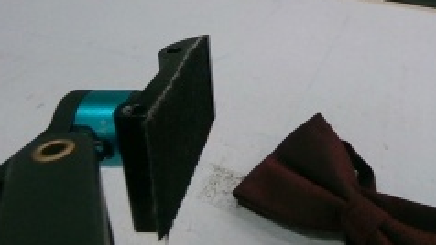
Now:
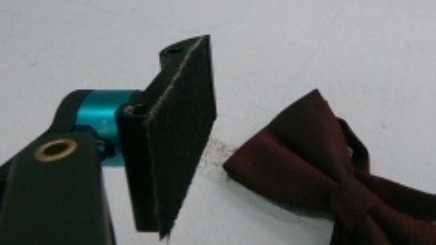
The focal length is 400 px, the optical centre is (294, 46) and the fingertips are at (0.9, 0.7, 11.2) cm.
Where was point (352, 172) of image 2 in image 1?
[360, 191]
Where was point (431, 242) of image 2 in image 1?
out of view
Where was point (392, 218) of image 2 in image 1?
[402, 232]
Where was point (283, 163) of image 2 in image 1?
[291, 186]
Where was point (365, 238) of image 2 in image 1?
out of view
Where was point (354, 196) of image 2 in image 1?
[364, 213]
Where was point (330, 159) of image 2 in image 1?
[337, 180]
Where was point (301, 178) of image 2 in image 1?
[310, 199]
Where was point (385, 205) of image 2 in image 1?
[394, 220]
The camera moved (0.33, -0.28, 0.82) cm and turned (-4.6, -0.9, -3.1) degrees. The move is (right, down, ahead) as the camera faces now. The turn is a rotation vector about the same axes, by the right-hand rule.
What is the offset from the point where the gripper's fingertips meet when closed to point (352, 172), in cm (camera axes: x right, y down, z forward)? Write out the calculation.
Same point in image 1: (360, 191)
Lens distortion: small
Without the rotation = (360, 191) rotated by (4.6, 0.9, 3.1) degrees = (358, 159)
Disparity in y = 159 - 172 = -13 px
Pixels from centre = 159 - 46 = 113 px
Depth = (focal length * move down - pixels from centre * move ahead) / disparity = (400 * (-0.28) - 113 * 0.82) / (-13) = (-112 - 92.66) / (-13) = -204.66 / (-13) = 15.7 cm
Right of the camera = (x - centre x) * depth / focal length = (352 - 294) * 15.7 / 400 = 2.3 cm
Down from the camera = (y - centre y) * depth / focal length = (172 - 46) * 15.7 / 400 = 4.9 cm
Offset = (right, down, depth) - fingertips = (2.3, 4.9, 15.7) - (0.9, 0.7, 11.2) = (1.4, 4.2, 4.5) cm
If I closed now, would that point be between the fingertips? no
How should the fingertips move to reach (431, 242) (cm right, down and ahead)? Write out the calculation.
Same point in image 1: out of view, so can't triangulate
Estimated depth: about 13.5 cm
Right of the camera = (x - centre x) * depth / focal length = (431 - 294) * 13.5 / 400 = 4.6 cm
Down from the camera = (y - centre y) * depth / focal length = (242 - 46) * 13.5 / 400 = 6.6 cm
Offset = (right, down, depth) - fingertips = (4.6, 6.6, 13.5) - (0.9, 0.7, 11.2) = (3.7, 5.9, 2.3) cm
If I closed now, would that point be between the fingertips? no
